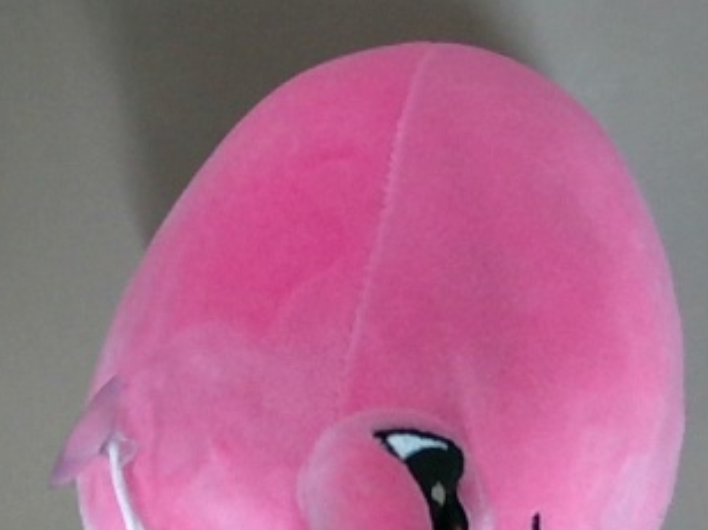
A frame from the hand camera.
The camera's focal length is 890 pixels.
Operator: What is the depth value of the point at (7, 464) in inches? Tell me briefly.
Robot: Somewhere near 15.3 inches.
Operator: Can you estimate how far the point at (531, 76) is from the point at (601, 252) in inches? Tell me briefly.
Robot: 2.2 inches
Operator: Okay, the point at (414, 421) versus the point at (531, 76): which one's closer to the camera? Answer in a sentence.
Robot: The point at (414, 421) is in front.
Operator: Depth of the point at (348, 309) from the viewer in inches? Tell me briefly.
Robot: Approximately 7.4 inches.
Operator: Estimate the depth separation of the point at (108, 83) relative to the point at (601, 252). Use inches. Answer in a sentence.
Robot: The point at (108, 83) sits 5.2 inches further back.
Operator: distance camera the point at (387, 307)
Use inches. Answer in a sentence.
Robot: I'd say 7.4 inches.
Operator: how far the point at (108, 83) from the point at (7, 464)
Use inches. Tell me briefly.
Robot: Straight line: 6.6 inches.
